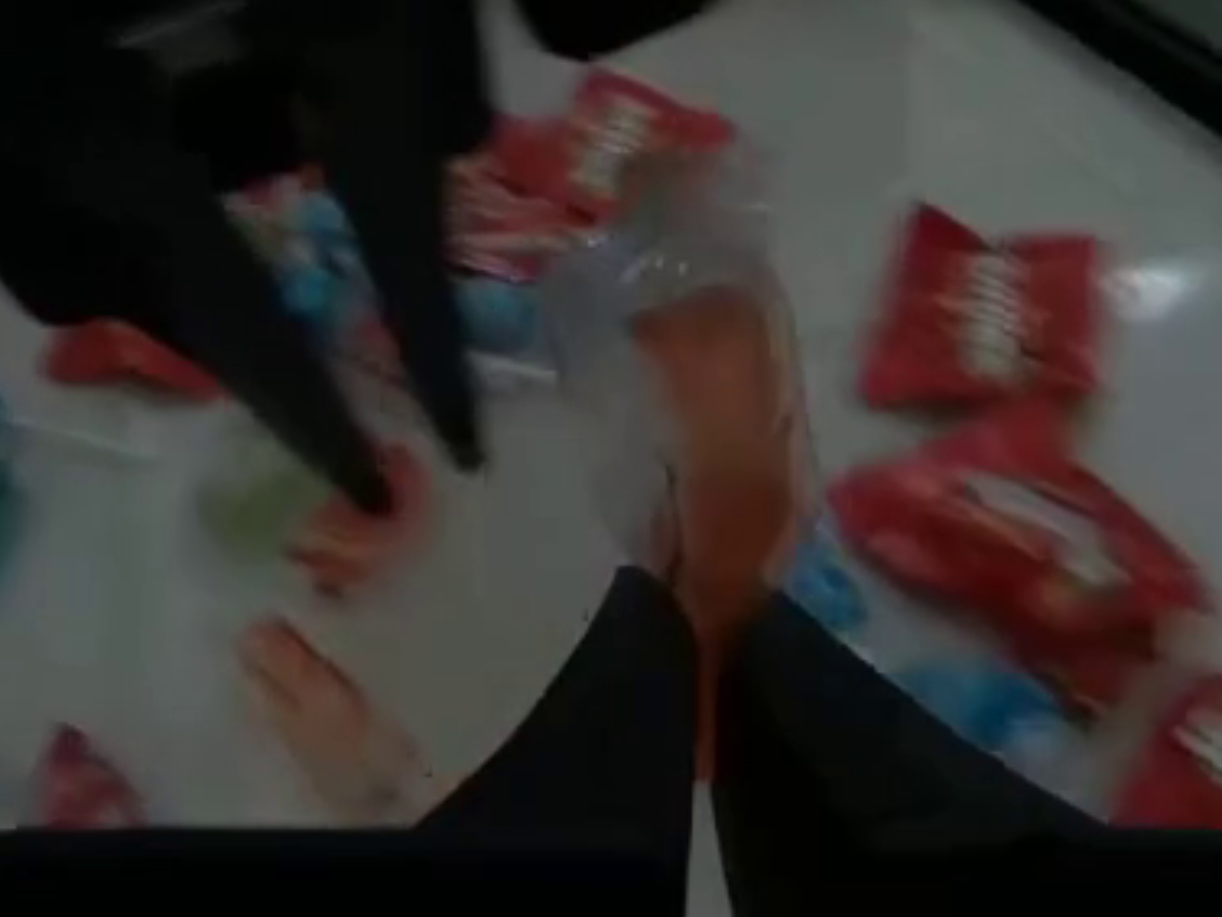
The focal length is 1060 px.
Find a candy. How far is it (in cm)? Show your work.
Pixel: (983, 518)
Edges: (924, 445), (1145, 666)
Size in pixels = √((1145 - 924)² + (666 - 445)²) = 313 px
Physical size ≈ 8.3 cm
Depth = focal length × physical size / size in pixels = 1060 × 8.3 / 313 = 28.1 cm
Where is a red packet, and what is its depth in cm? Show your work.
Pixel: (989, 326)
Edges: (888, 305), (1096, 305)
Size in pixels = 1096 - 888 = 208 px
Physical size ≈ 6.5 cm
Depth = focal length × physical size / size in pixels = 1060 × 6.5 / 208 = 33.1 cm
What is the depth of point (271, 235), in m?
0.388
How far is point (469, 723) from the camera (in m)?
0.264
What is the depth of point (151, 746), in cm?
26.6
